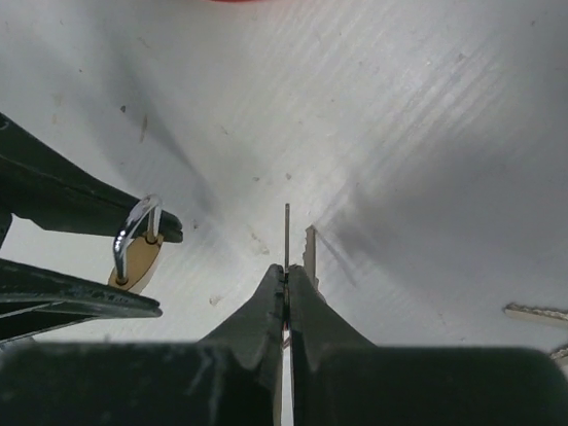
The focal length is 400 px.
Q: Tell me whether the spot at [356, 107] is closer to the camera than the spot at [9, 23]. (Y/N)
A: Y
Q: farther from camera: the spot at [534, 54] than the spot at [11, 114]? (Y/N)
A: N
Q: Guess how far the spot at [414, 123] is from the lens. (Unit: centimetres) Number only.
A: 14.6
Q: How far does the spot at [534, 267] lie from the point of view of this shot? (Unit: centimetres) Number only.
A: 13.9
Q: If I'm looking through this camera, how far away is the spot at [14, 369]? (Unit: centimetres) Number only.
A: 3.3
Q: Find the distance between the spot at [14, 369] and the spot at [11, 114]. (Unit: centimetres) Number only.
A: 28.5
